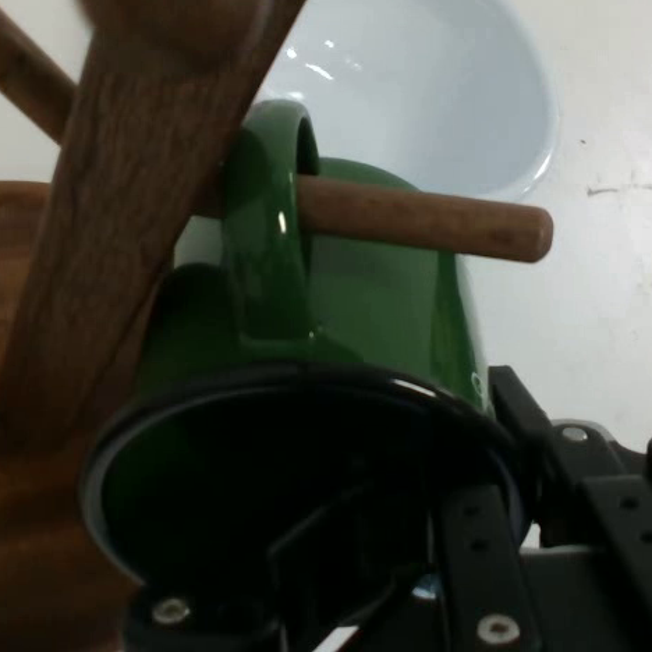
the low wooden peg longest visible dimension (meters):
0.05
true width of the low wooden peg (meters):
0.01
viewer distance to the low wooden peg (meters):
0.16
